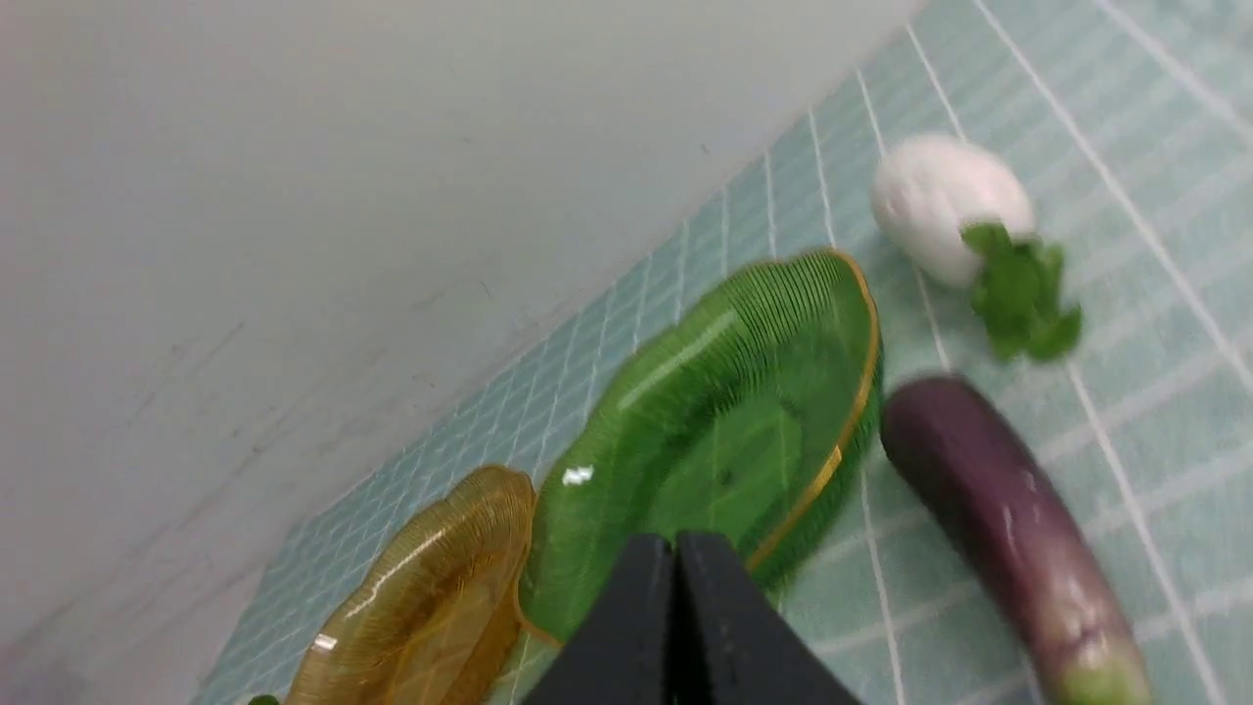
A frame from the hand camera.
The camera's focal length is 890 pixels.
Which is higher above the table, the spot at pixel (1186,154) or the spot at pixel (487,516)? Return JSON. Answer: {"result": "spot at pixel (487,516)"}
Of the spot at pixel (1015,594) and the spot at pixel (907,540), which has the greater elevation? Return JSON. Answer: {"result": "spot at pixel (1015,594)"}
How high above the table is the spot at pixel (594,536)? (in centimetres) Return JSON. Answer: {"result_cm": 2.0}
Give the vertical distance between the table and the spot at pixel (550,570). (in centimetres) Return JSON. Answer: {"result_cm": 3.4}
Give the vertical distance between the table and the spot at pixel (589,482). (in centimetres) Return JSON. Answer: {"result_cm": 3.1}
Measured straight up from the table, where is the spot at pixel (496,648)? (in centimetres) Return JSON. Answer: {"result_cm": 3.4}
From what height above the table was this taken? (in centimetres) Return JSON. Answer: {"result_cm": 26.1}
